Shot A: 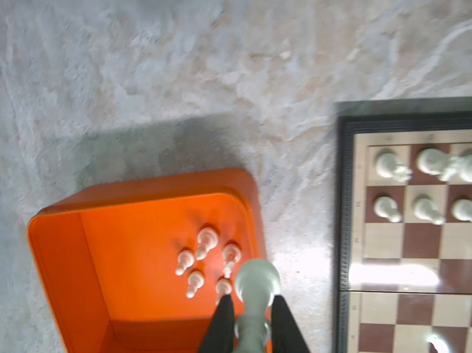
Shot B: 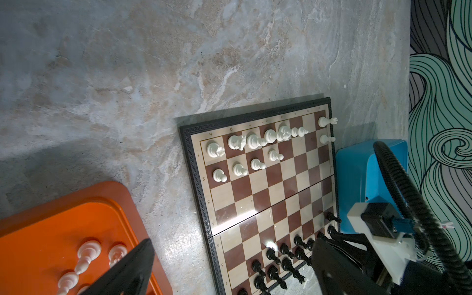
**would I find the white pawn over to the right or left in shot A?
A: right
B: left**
A

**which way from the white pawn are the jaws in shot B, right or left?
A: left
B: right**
A

